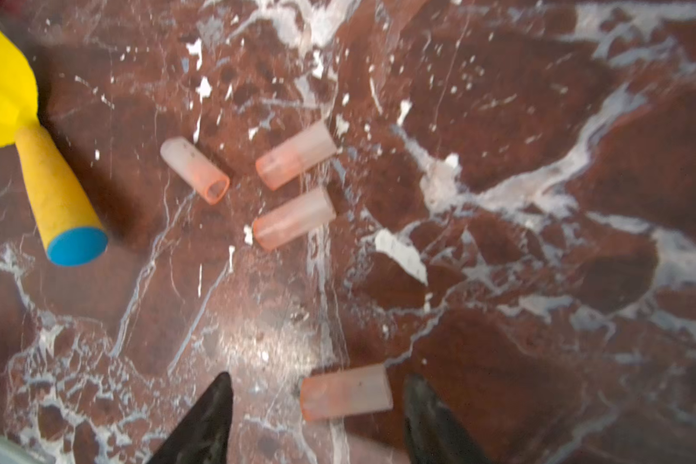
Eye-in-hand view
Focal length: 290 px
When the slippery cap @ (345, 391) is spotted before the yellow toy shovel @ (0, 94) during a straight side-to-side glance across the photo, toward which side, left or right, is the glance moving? left
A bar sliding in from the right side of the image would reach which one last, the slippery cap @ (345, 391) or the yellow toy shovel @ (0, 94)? the yellow toy shovel
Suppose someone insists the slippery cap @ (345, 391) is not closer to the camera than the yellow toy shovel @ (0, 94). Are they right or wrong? wrong
